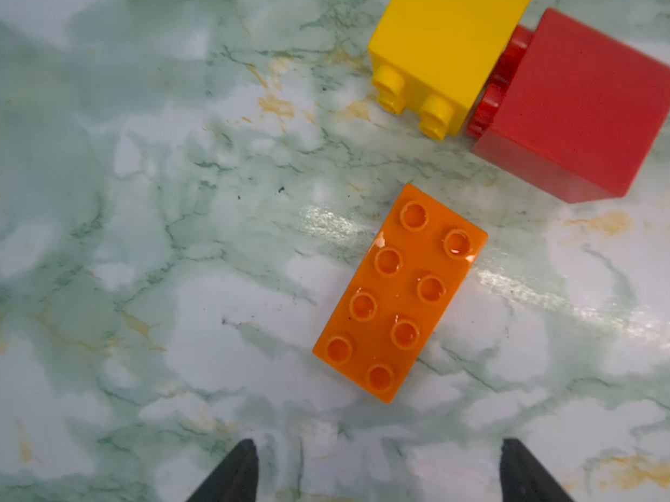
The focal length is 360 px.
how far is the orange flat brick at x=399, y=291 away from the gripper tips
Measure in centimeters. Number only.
5
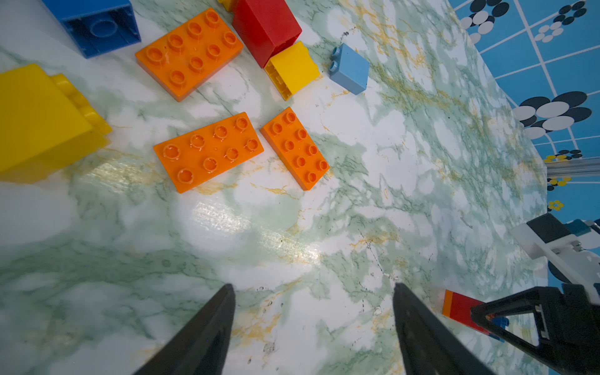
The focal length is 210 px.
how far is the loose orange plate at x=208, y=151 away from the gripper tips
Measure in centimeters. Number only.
11
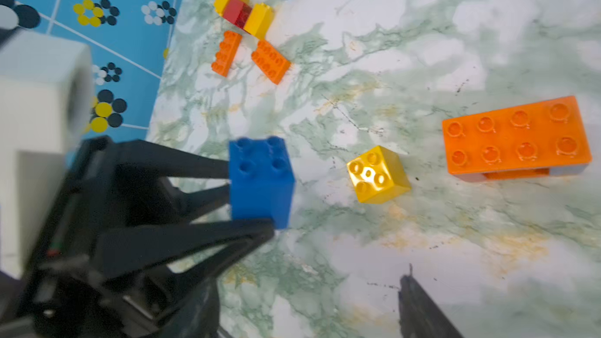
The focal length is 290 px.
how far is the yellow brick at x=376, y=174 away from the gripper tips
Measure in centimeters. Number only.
14
